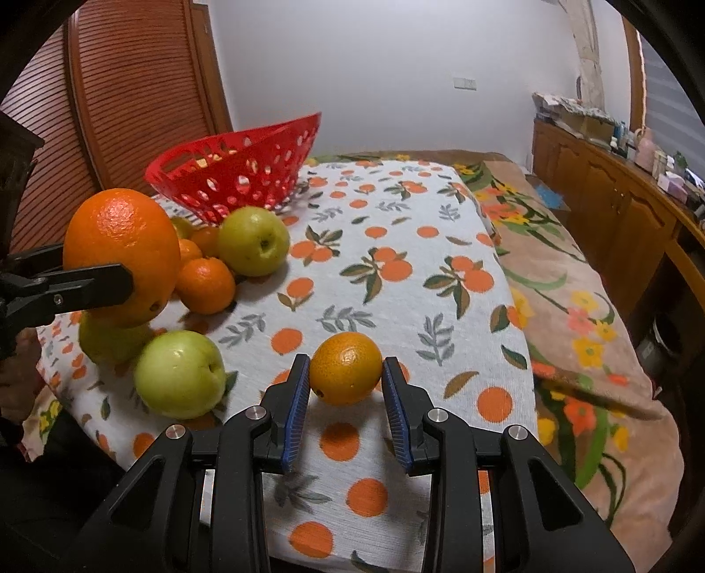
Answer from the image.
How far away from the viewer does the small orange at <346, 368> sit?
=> 4 inches
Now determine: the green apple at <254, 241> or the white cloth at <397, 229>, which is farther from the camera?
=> The white cloth
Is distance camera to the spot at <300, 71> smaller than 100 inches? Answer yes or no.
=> Yes
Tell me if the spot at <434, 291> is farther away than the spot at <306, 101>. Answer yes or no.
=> No
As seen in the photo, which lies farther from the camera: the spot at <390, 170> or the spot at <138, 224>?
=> The spot at <390, 170>
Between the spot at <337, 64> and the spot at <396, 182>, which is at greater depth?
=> The spot at <337, 64>
